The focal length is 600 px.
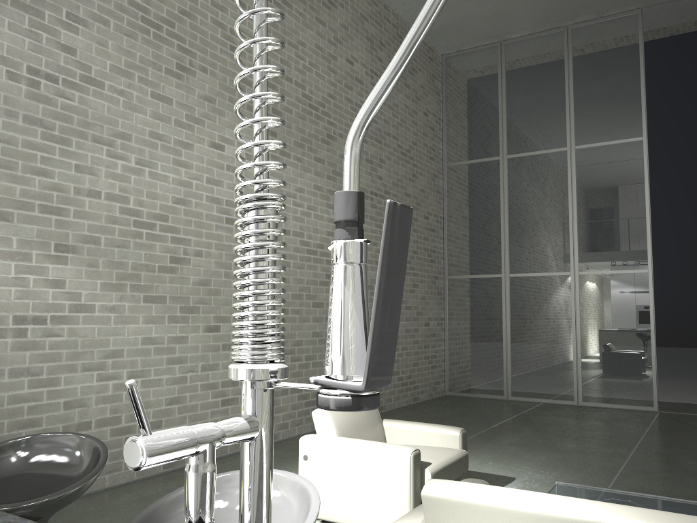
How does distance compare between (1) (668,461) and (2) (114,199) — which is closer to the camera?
(2) (114,199)

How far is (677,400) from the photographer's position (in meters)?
9.84

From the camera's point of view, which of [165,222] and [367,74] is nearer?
[165,222]

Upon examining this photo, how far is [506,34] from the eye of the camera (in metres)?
10.0

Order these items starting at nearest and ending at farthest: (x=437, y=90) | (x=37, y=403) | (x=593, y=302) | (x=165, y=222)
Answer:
1. (x=37, y=403)
2. (x=165, y=222)
3. (x=593, y=302)
4. (x=437, y=90)

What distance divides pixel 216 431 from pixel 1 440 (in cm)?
440

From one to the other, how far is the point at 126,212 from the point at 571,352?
23.1ft

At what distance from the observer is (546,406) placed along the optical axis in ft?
29.6

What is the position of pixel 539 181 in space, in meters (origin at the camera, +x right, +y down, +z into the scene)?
(3.08, -1.29, 9.73)

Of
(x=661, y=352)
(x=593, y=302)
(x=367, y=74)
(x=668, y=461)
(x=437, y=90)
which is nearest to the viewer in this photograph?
(x=668, y=461)

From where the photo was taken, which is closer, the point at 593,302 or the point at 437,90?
the point at 593,302

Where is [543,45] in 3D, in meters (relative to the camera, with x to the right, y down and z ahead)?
(3.19, -3.52, 9.88)

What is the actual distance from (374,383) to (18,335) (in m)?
4.42

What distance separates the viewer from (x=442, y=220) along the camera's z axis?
34.5 ft

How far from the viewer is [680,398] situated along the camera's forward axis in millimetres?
10094

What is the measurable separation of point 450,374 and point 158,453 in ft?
33.8

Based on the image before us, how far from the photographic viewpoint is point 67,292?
442cm

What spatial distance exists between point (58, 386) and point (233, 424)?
4.53 metres

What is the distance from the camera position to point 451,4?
357 inches

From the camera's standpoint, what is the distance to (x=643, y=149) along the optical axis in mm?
8952

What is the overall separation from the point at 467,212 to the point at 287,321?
482 cm

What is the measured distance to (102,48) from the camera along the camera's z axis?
15.6 ft

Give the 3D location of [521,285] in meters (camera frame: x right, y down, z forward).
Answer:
(2.79, 0.39, 9.76)
